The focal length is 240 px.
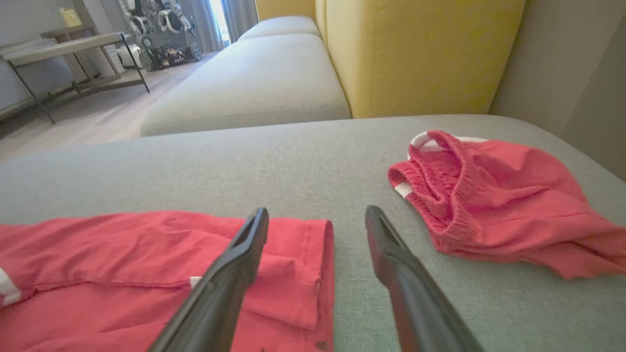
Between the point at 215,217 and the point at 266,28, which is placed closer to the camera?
the point at 215,217

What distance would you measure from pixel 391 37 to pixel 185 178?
442 mm

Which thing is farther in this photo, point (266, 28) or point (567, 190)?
point (266, 28)

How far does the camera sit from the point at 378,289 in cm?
18.0

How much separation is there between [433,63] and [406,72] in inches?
2.02

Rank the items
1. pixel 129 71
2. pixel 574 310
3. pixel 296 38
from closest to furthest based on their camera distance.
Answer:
pixel 574 310
pixel 296 38
pixel 129 71

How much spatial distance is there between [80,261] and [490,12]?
2.242ft

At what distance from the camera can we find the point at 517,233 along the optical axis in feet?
0.547

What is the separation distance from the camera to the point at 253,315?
161 millimetres

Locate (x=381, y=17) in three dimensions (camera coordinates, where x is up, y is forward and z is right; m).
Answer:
(0.327, 0.435, 0.124)

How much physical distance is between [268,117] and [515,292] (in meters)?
0.558

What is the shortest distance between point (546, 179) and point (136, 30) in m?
3.980

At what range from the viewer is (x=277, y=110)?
59.0 cm

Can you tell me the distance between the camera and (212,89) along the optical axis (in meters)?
0.659

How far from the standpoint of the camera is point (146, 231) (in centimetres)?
20.5

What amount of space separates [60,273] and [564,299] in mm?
397

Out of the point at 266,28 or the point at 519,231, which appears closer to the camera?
the point at 519,231

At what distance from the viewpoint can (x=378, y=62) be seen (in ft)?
1.591

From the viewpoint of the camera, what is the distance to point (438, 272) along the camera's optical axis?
185mm

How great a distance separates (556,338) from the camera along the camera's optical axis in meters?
0.146

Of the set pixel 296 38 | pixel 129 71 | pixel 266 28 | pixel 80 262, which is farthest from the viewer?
pixel 129 71

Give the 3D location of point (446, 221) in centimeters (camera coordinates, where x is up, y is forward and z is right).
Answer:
(-2.1, 19.1, 10.6)

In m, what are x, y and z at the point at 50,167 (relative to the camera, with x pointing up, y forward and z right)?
(0.045, 0.375, -0.431)
